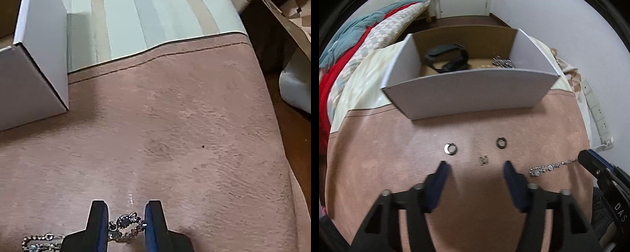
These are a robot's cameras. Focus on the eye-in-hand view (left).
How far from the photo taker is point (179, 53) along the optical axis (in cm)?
20.6

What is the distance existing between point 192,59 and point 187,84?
2.2 centimetres

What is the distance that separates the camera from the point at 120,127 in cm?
18.4

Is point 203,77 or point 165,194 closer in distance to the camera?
point 165,194

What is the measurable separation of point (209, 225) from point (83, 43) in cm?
16.8

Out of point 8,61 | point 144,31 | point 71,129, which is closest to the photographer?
point 8,61

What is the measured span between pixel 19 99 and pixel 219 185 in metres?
0.132

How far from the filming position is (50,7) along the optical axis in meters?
0.198

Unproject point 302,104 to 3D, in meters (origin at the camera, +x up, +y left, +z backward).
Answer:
(0.049, -0.332, -0.601)

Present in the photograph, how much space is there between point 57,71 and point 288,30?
433mm

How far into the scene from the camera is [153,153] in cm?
17.2

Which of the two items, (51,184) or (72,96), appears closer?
(51,184)

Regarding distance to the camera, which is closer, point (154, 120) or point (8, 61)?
point (8, 61)

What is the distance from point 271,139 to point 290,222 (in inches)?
1.99

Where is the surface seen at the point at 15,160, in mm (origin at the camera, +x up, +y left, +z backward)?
(-23, 95, -183)

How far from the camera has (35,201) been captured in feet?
0.547

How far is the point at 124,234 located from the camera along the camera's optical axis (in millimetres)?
146

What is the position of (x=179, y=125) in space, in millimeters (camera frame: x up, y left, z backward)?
(0, -15, -179)

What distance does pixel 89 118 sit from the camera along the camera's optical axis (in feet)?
0.624

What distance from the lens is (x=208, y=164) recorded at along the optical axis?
0.538ft

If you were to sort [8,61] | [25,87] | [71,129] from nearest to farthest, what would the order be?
[8,61] → [25,87] → [71,129]

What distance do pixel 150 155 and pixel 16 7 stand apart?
0.185 m

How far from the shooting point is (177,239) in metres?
0.089
